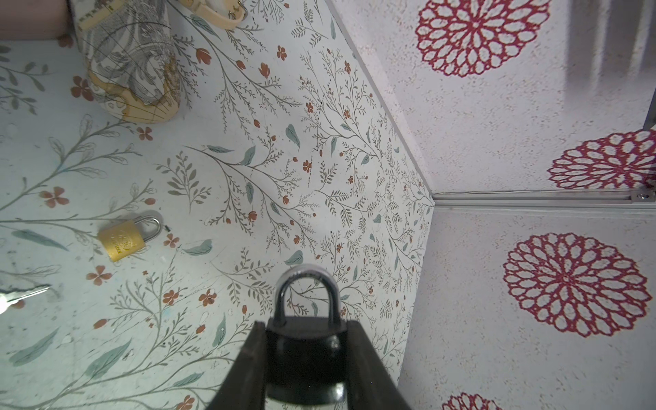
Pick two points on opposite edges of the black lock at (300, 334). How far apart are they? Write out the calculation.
True span ≈ 3.0 cm
Edge pixels: (266, 335), (346, 334)
Span in pixels = √((346 - 266)² + (335 - 334)²) = 80 px
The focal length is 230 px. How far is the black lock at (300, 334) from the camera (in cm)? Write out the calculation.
Depth = focal length × true span / span in pixels = 230 × 3.0 / 80 = 8.6 cm
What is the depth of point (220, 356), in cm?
25.2
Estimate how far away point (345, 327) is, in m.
0.087
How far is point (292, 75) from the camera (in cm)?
31.7
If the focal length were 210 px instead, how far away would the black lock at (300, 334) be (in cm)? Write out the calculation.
Depth = focal length × true span / span in pixels = 210 × 3.0 / 80 = 7.9 cm
